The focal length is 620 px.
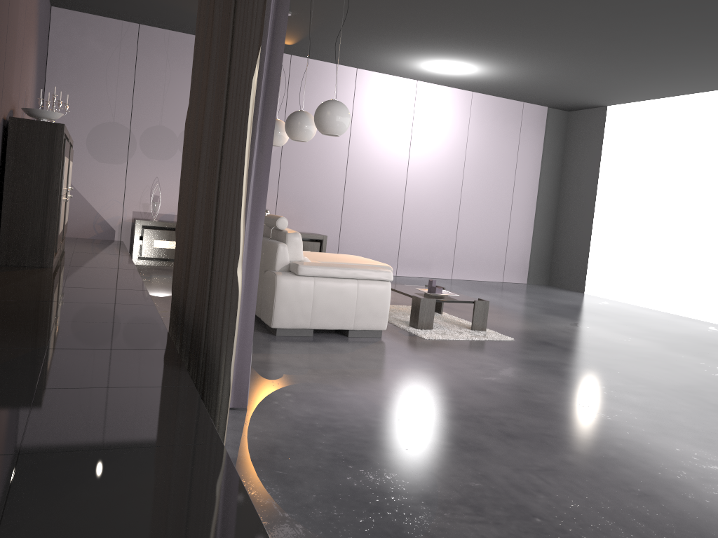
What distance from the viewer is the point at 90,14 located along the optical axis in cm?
761

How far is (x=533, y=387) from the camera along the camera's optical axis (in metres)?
3.83

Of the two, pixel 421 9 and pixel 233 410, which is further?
pixel 421 9

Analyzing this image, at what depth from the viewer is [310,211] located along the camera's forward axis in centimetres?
893

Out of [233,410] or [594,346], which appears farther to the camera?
[594,346]

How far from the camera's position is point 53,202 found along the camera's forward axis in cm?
461

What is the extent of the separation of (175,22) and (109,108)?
1.37 meters

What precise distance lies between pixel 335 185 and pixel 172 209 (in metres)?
2.32

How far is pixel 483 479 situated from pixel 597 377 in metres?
2.21

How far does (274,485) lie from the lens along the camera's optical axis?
84.5 inches

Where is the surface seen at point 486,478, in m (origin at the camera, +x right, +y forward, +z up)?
(0.49, 2.40, -0.93)

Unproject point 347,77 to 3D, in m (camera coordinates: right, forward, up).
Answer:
(-0.17, 8.97, 2.33)

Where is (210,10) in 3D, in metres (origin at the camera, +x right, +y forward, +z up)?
(-0.84, 3.49, 1.28)

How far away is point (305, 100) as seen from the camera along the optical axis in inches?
345

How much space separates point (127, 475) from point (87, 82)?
23.7 feet

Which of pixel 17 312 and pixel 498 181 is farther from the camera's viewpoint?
pixel 498 181

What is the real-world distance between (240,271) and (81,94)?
638cm

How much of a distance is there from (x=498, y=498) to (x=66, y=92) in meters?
7.24

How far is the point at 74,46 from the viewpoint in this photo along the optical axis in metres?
7.56

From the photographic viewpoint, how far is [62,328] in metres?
2.82

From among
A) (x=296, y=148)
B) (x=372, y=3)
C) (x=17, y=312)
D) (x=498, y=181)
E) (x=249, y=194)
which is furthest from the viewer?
(x=498, y=181)

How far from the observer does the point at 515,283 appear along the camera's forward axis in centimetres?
1045

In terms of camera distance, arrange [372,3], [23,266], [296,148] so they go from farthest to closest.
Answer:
[296,148], [372,3], [23,266]
